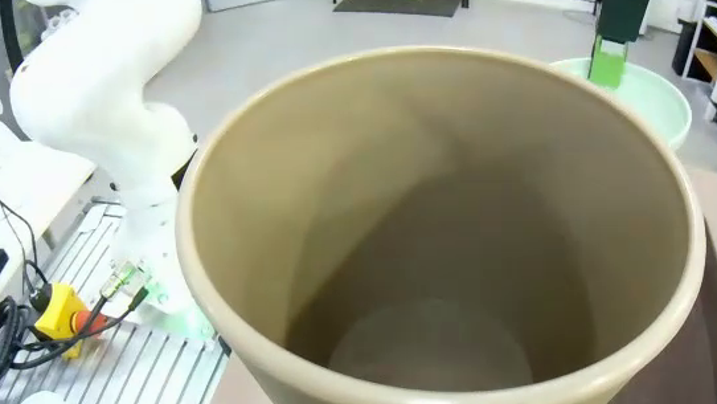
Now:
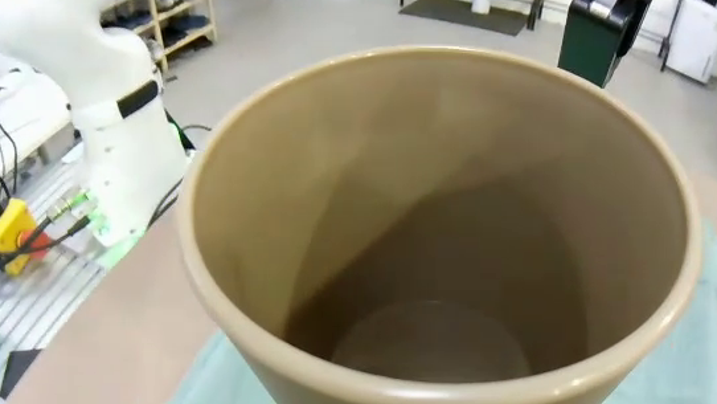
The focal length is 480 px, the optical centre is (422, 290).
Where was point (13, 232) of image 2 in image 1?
[66, 317]
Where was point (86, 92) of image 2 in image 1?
[137, 172]
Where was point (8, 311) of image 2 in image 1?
[81, 395]
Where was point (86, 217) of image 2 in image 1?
[144, 289]
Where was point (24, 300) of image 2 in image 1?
[94, 380]
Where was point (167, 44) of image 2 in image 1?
hidden
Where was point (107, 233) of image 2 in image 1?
[167, 301]
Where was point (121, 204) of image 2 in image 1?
[180, 271]
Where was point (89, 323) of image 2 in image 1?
[236, 399]
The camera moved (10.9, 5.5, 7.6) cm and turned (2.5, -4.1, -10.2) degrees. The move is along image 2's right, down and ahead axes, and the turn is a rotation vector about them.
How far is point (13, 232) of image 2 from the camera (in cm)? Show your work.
Match in image 1: (66, 317)
Lens distortion: too large to triangulate
Estimated depth ~ 47.1 cm
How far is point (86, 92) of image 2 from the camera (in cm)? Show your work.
Match in image 1: (137, 172)
Lens distortion: too large to triangulate
Estimated depth ~ 38.6 cm
